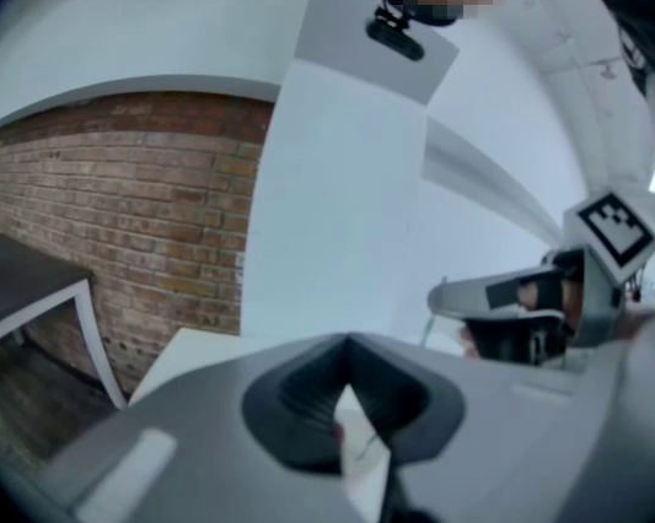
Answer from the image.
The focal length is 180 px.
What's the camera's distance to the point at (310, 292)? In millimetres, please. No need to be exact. 448 millimetres
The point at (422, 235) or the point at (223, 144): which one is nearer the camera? the point at (223, 144)
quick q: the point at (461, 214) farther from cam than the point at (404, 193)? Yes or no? yes
